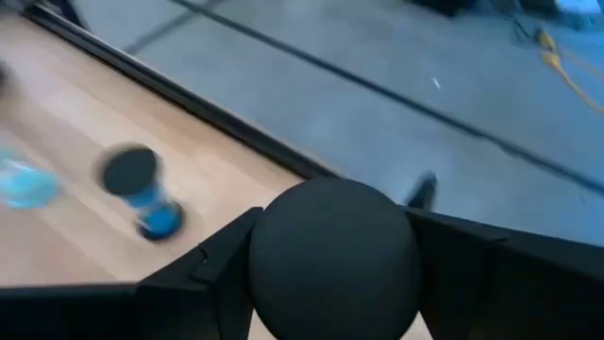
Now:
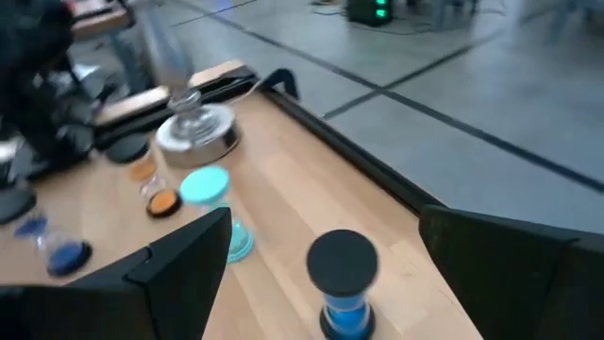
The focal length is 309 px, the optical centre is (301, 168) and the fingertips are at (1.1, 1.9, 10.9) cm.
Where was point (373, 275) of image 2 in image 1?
[154, 173]
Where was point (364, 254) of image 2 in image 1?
[148, 160]
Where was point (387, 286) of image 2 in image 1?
[191, 186]
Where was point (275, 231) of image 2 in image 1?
[77, 167]
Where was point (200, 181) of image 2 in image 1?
out of view
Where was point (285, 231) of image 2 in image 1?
[89, 164]
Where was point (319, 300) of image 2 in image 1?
[128, 211]
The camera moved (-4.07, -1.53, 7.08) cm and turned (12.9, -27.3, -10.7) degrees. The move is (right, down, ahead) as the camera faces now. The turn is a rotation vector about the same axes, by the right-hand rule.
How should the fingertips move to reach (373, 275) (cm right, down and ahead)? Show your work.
Match in image 1: (154, 173)
Lens distortion: small
With the camera's turn undone = (154, 173) rotated by (-12.9, 27.3, 10.7) degrees = (305, 229)
Shift in x = 305 - 373 = -68 px
Pixels from centre = 305 - 301 = 4 px
Depth = (focal length * move right - pixels from centre * move ahead) / shift = (309 * (-4.07) - 4 * 7.08) / (-68) = (-1257.63 - 28.32) / (-68) = -1285.95 / (-68) = 18.9 cm
Right of the camera = (x - centre x) * depth / focal length = (373 - 301) * 18.9 / 309 = 4.4 cm
Down from the camera = (y - centre y) * depth / focal length = (275 - 168) * 18.9 / 309 = 6.5 cm
From the fingertips = (right, down, depth) - fingertips = (4.4, 6.5, 18.9) - (1.1, 1.9, 10.9) = (3.3, 4.6, 8.0) cm
Between the fingers? no
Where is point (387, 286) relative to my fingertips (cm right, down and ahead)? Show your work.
Match in image 1: (191, 186)
Lens distortion: small
With the camera's turn undone = (191, 186) rotated by (-12.9, 27.3, 10.7) degrees = (334, 249)
Shift in x = 334 - 387 = -53 px
Pixels from centre = 334 - 301 = 33 px
Depth = (focal length * move right - pixels from centre * move ahead) / shift = (309 * (-4.07) - 33 * 7.08) / (-53) = (-1257.63 - 233.64) / (-53) = -1491.27 / (-53) = 28.1 cm
Right of the camera = (x - centre x) * depth / focal length = (387 - 301) * 28.1 / 309 = 7.8 cm
Down from the camera = (y - centre y) * depth / focal length = (286 - 168) * 28.1 / 309 = 10.7 cm
From the fingertips = (right, down, depth) - fingertips = (7.8, 10.7, 28.1) - (1.1, 1.9, 10.9) = (6.7, 8.8, 17.2) cm
Between the fingers? no
